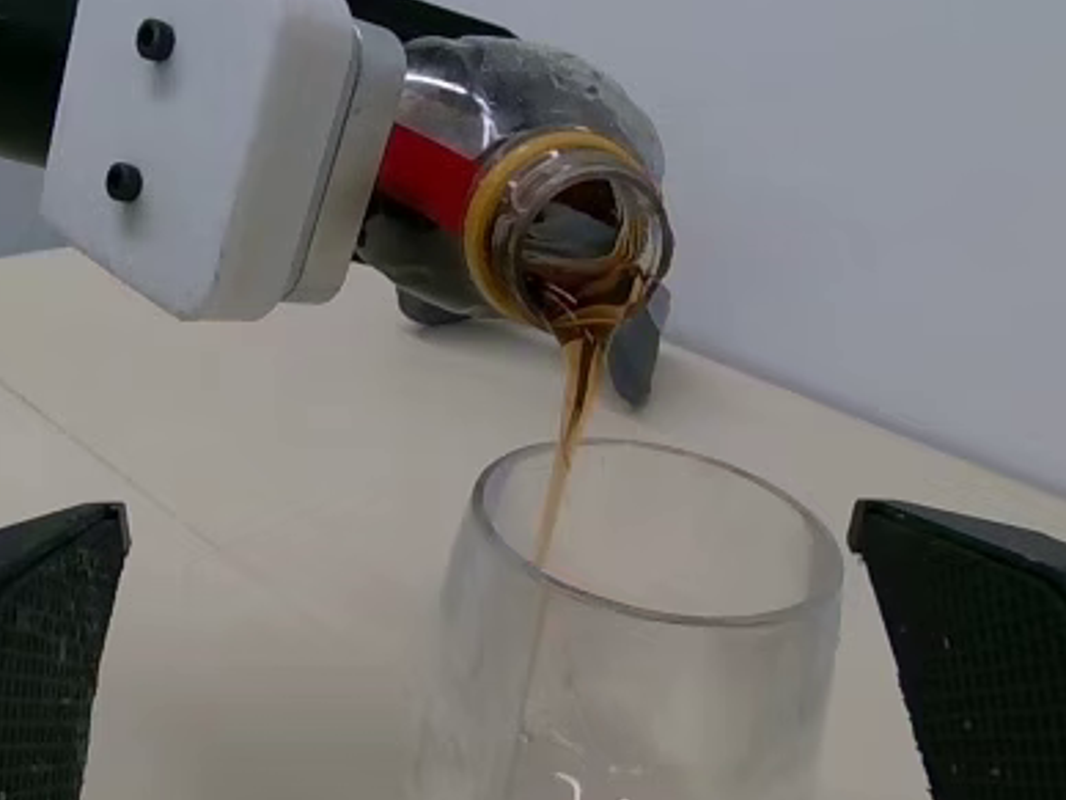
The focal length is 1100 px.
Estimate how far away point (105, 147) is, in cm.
15.8
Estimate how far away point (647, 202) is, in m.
0.16
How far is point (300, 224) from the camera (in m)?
0.15
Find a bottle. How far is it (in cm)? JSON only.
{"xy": [520, 180], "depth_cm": 15.3}
